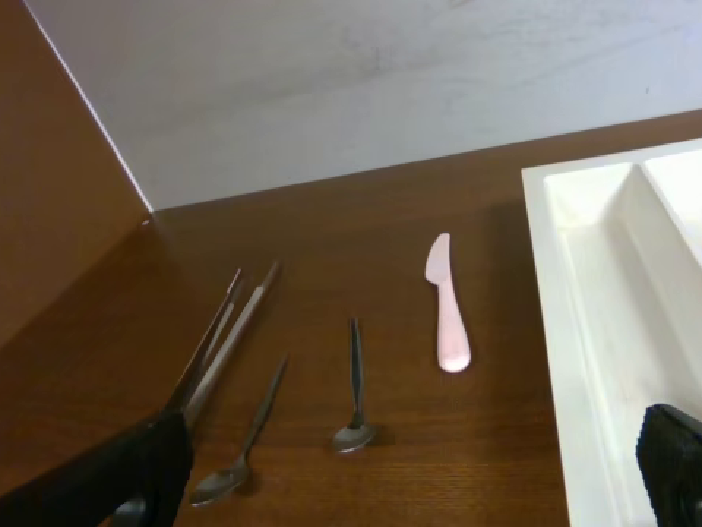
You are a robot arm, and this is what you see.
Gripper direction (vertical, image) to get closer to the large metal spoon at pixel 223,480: down.
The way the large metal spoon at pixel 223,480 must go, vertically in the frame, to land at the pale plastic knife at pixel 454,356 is up.
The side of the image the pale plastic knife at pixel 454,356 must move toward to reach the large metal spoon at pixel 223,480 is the left.
